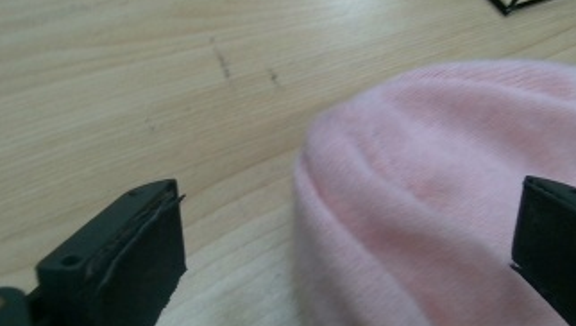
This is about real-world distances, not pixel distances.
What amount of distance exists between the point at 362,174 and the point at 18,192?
0.468 feet

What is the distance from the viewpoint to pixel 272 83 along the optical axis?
195 millimetres

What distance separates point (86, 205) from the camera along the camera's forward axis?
163mm

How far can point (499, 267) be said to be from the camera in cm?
12.4

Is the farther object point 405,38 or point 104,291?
point 405,38

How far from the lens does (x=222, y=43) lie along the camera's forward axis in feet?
0.683

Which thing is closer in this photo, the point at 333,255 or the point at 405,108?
the point at 333,255

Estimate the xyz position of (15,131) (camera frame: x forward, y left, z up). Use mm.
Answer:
(181, 122, 14)

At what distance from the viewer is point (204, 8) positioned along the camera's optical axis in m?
0.222

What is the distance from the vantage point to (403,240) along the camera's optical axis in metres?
0.147

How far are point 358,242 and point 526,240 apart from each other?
71 millimetres

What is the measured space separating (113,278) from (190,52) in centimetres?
15.8

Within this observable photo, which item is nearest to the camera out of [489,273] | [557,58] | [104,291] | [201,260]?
[104,291]

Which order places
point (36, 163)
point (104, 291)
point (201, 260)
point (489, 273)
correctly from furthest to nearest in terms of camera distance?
point (36, 163), point (201, 260), point (489, 273), point (104, 291)

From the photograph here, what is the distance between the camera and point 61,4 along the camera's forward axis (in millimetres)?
222

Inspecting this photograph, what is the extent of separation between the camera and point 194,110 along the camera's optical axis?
0.613ft

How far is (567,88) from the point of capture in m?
0.185

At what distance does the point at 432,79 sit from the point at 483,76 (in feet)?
0.083

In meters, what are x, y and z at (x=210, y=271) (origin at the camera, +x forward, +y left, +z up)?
(0.150, 0.030, -0.042)

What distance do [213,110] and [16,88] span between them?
0.313 ft

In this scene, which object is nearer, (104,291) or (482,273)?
(104,291)

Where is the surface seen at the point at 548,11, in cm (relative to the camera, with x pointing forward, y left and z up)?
(22.5, -15.6, 9.0)

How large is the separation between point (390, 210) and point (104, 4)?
0.629ft
